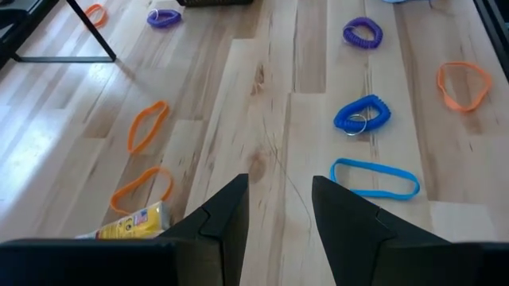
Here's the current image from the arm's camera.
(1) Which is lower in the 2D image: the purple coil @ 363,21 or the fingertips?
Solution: the fingertips
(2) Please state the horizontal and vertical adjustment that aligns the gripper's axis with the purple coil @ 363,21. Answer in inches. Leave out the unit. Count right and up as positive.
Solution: (5.2, 3.7)
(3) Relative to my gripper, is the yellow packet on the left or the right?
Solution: left
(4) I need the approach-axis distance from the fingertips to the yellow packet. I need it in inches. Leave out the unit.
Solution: 3.8
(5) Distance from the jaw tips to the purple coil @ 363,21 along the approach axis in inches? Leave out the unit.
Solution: 11.0
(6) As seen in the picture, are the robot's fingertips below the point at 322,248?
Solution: no
